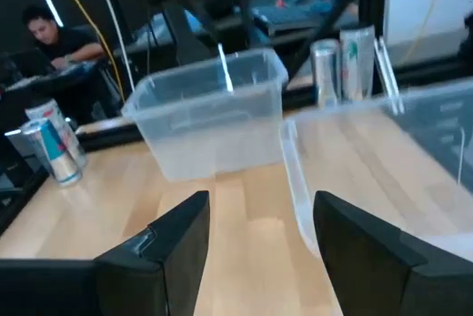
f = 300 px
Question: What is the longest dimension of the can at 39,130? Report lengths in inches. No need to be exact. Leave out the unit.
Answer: 5

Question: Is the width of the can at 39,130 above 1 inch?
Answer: yep

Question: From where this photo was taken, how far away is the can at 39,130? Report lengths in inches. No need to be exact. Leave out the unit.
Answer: 21

